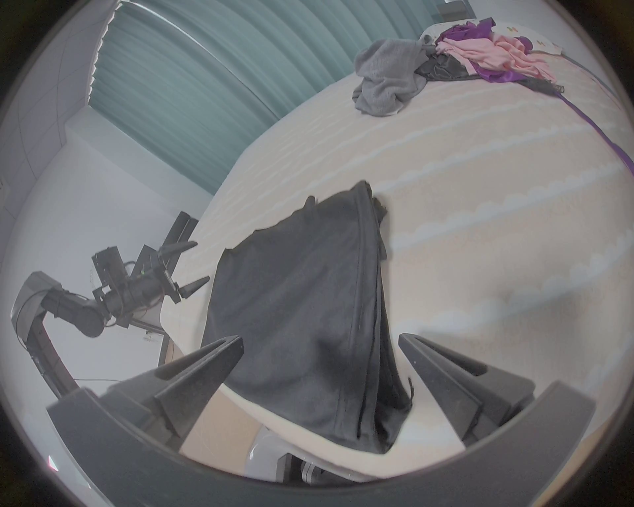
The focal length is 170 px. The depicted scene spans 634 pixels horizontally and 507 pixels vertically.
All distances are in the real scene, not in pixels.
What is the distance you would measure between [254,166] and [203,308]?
1.845 ft

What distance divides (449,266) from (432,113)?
25.4 cm

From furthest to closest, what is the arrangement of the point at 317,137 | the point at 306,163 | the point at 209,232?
1. the point at 209,232
2. the point at 317,137
3. the point at 306,163

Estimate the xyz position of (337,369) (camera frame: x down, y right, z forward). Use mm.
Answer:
(89, 16, 116)

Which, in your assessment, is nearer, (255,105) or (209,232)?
(209,232)

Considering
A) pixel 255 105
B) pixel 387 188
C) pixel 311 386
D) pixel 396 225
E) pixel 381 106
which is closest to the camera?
pixel 311 386

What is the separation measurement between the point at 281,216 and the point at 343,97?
53.6cm

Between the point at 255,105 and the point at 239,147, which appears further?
the point at 239,147

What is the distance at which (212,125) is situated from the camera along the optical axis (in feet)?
4.347

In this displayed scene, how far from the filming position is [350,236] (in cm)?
16.2

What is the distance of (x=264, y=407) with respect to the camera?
0.433 feet

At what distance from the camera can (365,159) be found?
8.84 inches

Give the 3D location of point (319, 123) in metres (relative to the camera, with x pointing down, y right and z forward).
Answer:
(-0.385, 0.009, 0.432)

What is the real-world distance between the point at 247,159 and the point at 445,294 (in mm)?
1076

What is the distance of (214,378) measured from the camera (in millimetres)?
60

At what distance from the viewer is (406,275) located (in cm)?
12.9

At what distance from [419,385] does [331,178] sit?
26.6 centimetres

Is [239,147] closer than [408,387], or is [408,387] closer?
[408,387]

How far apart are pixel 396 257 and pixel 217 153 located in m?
2.265

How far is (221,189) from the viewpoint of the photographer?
0.943 meters

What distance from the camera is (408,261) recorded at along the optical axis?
132 mm

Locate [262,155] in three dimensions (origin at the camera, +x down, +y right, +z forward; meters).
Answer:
(-0.429, -0.236, 0.663)

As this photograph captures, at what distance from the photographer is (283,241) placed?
8.93 inches
